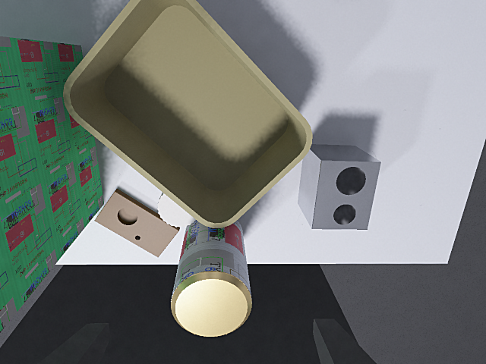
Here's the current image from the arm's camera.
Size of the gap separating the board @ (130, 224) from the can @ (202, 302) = 0.006 meters
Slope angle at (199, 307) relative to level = 0 deg
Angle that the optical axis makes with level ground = 69 deg
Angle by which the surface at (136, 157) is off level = 90 deg
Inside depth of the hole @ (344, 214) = 0.032 meters
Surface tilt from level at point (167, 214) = 0 deg
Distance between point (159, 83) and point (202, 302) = 0.202 meters
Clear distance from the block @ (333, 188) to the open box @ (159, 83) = 0.022 meters
